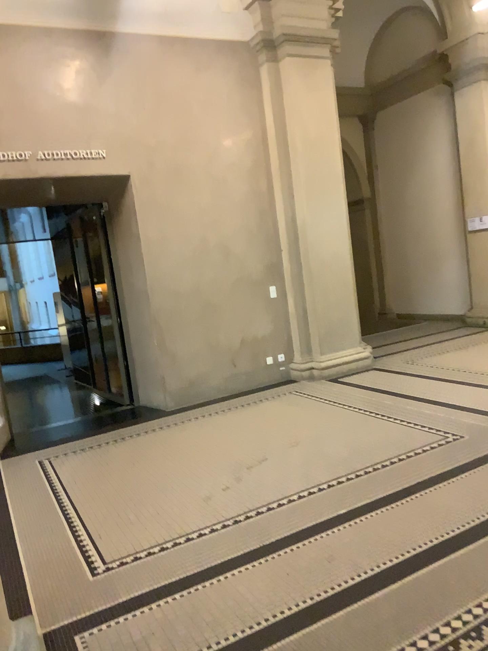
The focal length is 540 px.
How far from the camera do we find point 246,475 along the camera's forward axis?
160 inches

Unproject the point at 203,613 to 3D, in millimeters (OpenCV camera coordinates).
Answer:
(-180, 1343, 2463)

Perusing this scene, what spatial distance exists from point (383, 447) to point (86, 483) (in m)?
2.38

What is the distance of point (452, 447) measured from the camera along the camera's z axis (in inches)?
160

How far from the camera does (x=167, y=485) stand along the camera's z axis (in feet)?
13.3

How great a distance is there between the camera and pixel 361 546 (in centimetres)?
285

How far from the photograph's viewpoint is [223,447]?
4.77 metres

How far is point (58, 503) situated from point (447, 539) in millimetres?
2678

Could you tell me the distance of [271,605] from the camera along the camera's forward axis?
245 cm

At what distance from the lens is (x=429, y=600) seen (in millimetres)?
2338

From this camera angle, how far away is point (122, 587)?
2771 mm

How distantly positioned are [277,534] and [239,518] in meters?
0.34

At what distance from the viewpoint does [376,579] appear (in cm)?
254

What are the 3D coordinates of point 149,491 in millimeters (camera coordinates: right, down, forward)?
(-689, 1278, 4004)

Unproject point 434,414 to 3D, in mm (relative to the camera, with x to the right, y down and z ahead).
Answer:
(1712, 858, 4820)
